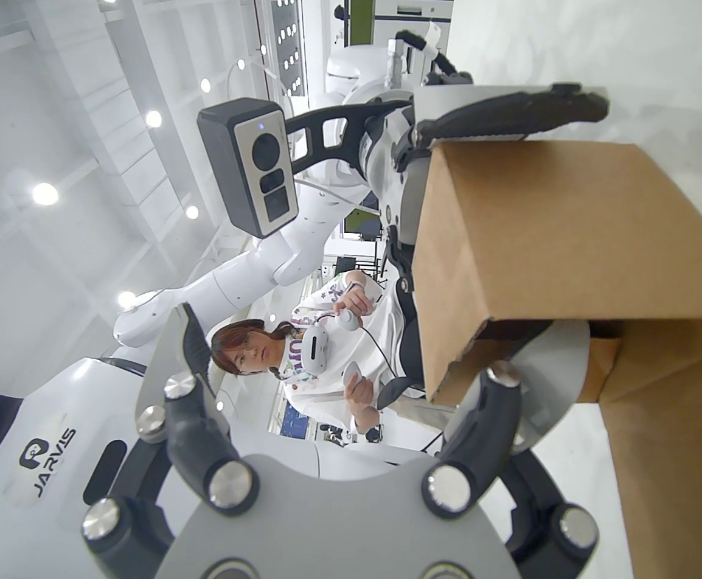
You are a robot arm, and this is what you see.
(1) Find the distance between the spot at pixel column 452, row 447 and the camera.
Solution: Roughly 6.4 cm.
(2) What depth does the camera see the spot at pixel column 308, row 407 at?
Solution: Roughly 95.6 cm.
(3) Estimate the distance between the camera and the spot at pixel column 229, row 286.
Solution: Roughly 49.6 cm.
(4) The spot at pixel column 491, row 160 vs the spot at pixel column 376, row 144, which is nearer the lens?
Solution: The spot at pixel column 491, row 160.
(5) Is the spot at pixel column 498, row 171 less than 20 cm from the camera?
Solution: Yep.
